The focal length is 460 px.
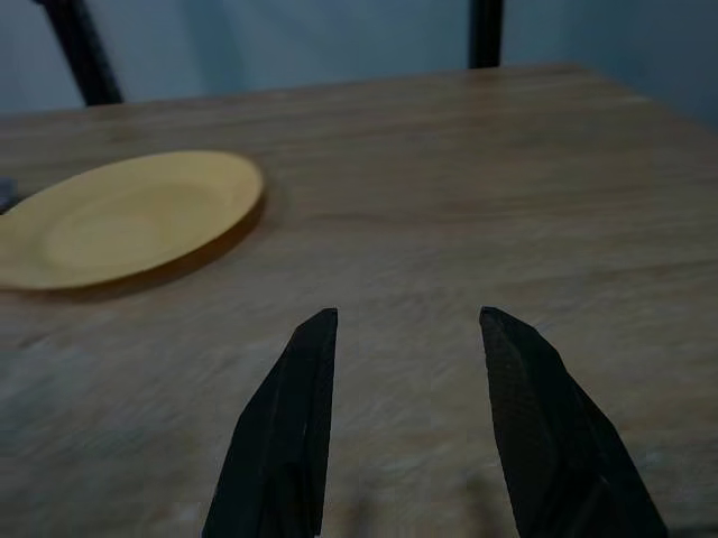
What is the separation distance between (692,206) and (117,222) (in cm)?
41.0

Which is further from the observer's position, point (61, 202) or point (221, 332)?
point (61, 202)

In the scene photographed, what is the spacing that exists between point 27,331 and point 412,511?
0.234 metres

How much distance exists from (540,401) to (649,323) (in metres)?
0.185

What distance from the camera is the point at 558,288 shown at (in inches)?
9.79

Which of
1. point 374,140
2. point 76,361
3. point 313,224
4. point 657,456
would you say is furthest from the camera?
point 374,140

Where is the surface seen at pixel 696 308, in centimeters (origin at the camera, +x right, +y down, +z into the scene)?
(16.9, 2.3, 22.8)

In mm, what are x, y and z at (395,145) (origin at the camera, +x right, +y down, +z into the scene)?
(35, -115, 441)

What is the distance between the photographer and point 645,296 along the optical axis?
238mm

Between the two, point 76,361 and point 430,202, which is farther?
point 430,202

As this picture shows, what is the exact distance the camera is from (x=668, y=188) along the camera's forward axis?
1.078 feet

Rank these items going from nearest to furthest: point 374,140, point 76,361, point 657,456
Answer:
point 657,456 < point 76,361 < point 374,140

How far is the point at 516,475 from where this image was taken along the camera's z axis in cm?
8.1

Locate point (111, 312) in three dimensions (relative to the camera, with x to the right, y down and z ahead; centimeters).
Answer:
(-14.5, 2.8, 26.5)

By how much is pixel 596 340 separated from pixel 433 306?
80mm

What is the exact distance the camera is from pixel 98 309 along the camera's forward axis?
10.56 inches

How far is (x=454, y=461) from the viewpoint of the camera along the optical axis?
0.178 meters

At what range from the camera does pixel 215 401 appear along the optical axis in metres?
0.209

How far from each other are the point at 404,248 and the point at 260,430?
0.760ft

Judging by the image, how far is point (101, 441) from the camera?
198 mm

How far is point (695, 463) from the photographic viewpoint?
0.556 ft

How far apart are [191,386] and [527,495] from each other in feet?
0.587

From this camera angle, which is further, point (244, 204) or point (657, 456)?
point (244, 204)
